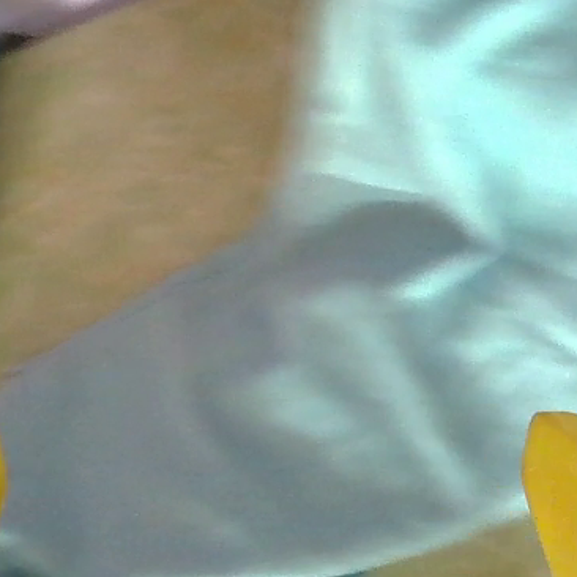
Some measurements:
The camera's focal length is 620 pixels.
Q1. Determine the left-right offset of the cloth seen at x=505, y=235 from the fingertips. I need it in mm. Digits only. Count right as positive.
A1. 107

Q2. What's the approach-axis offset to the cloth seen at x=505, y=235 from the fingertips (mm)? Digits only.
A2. 165

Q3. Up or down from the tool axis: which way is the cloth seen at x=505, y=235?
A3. down

